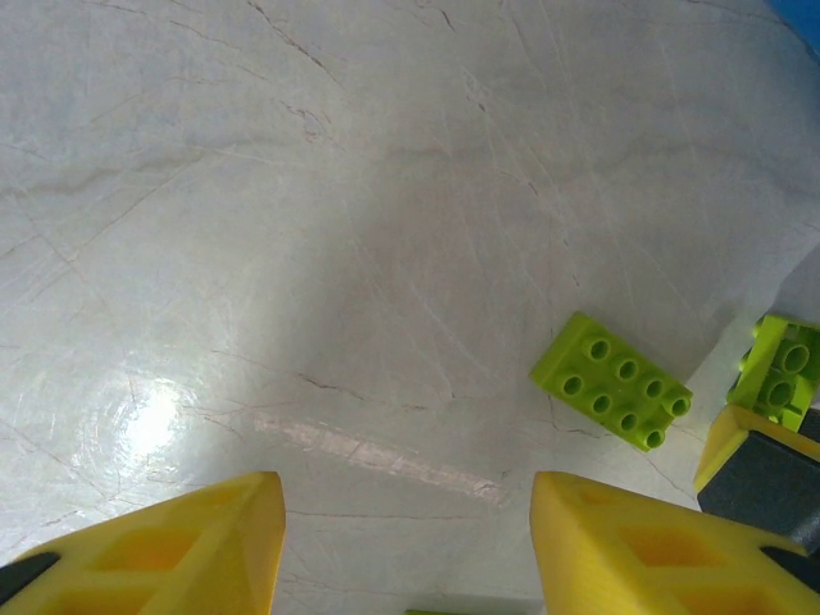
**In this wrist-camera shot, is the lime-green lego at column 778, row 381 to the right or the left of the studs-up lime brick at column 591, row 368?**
Right

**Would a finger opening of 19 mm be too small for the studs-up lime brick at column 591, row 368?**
Yes

